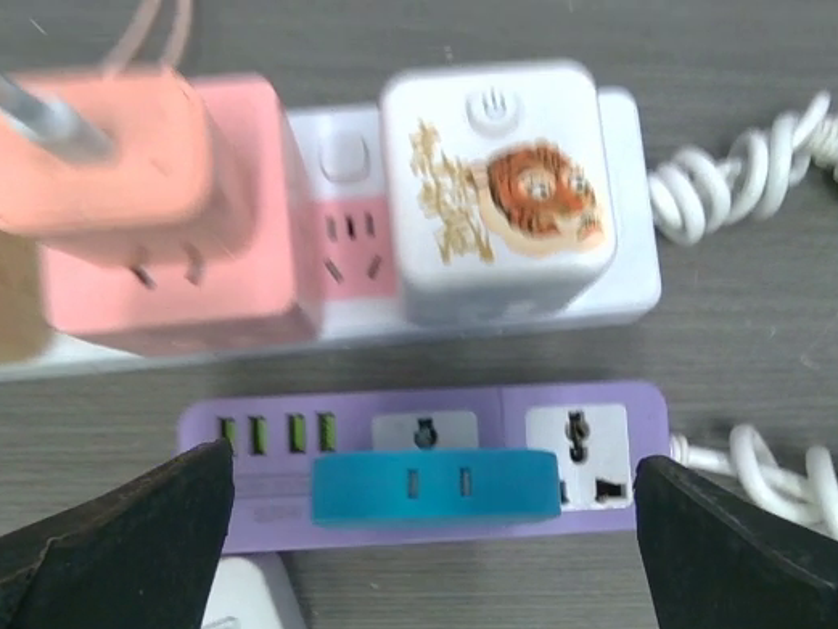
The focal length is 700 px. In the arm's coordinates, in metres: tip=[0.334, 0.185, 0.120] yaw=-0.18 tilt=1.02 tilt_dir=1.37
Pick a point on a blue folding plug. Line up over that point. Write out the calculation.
Blue folding plug: pixel (467, 486)
Where the gripper would land: (429, 468)
Gap right in the picture: about 0.009 m
Gap up in the picture: about -0.004 m
Picture right, in the arm's axes = (cos(yaw), sin(yaw)) = (cos(-0.18), sin(-0.18)) = (0.984, -0.179)
Picture up, in the arm's axes = (-sin(yaw), cos(yaw)) = (0.179, 0.984)
Move = gap right * picture right + gap up * picture up = 0.009 * (0.984, -0.179) + (-0.004) * (0.179, 0.984) = (0.008, -0.006) m
New position = tip + move = (0.334, 0.185) + (0.008, -0.006) = (0.342, 0.179) m
Distance to move = sqrt(0.008^2 + (-0.006)^2) = 0.010 m
Lined up before the move (within 0.02 m)? 0.010 < 0.02, so yes
